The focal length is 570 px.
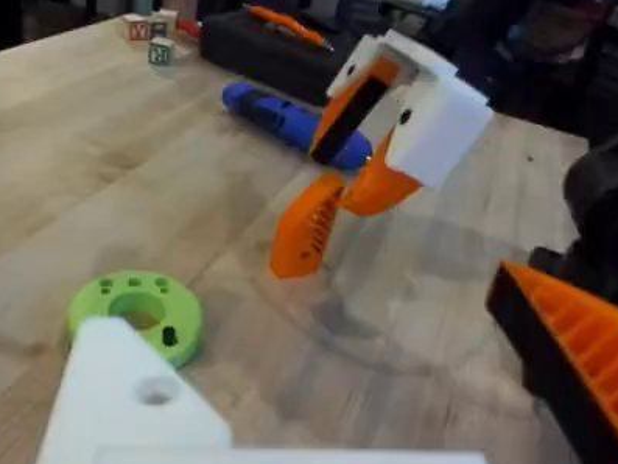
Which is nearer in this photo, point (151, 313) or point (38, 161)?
point (151, 313)

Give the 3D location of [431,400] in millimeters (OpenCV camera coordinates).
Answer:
(81, 113, 392)

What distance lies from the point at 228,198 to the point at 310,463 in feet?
1.428

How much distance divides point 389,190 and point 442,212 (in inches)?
11.24

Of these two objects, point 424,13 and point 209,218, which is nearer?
point 424,13

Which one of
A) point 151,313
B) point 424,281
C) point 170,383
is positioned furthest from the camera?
point 424,281

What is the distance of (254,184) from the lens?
0.580m

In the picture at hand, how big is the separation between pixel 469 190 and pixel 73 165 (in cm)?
43.5

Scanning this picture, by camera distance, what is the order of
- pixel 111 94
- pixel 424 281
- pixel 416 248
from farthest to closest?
pixel 111 94 > pixel 416 248 > pixel 424 281

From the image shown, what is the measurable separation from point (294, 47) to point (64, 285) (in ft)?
1.728

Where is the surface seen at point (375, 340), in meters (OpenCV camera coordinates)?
(0.049, 0.080, 0.429)

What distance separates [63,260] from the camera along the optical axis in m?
0.416

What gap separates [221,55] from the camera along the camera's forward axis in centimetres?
83.9

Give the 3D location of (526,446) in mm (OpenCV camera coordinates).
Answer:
(137, 136, 379)

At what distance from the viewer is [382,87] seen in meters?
0.425

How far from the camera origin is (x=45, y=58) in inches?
29.31

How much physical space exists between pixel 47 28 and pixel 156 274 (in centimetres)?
223.3

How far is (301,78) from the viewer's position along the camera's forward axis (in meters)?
0.788

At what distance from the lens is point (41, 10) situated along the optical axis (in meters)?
2.229

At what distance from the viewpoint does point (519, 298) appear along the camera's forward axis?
16.8 cm

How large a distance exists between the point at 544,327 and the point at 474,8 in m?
0.245

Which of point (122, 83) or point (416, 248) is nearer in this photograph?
point (416, 248)

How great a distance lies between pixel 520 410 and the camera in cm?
40.5
